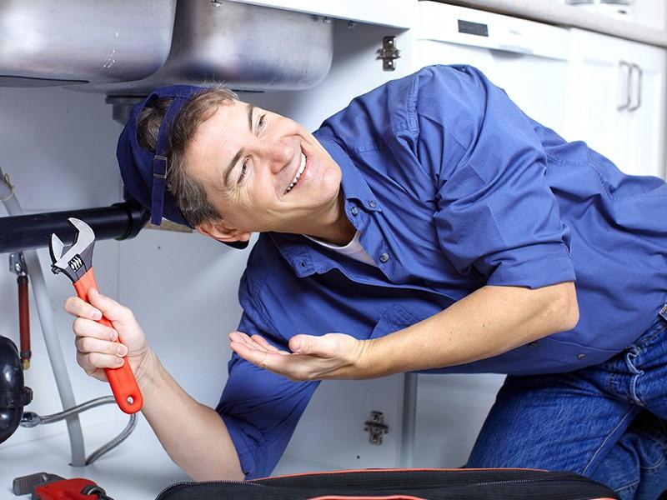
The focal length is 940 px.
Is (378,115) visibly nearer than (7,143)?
Yes

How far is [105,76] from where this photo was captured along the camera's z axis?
0.99 meters

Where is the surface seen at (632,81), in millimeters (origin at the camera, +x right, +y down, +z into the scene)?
(600, -339, 1893)

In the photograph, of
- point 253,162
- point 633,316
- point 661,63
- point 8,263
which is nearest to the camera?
point 253,162

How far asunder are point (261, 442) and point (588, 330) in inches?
16.8

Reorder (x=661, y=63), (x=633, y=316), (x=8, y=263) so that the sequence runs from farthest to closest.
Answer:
(x=661, y=63)
(x=8, y=263)
(x=633, y=316)

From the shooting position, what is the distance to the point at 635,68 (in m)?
1.90

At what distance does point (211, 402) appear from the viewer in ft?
5.14

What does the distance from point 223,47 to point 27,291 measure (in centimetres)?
51

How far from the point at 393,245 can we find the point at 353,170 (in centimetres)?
10

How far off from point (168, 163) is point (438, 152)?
30 centimetres

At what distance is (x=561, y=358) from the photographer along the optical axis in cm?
121

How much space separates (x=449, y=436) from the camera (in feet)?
4.59

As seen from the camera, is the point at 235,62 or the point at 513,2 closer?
the point at 235,62

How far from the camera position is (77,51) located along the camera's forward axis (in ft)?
3.02

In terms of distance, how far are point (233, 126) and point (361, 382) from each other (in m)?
0.53

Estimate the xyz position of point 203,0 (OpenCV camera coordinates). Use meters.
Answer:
(-0.15, -0.28, 1.07)

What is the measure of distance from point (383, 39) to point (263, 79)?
221mm

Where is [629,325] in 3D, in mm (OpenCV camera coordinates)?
(373, 95, 1189)

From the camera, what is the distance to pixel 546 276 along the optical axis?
99 centimetres

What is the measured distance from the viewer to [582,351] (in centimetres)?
120

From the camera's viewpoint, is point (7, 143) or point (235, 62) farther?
point (7, 143)

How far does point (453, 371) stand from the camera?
1.27 m
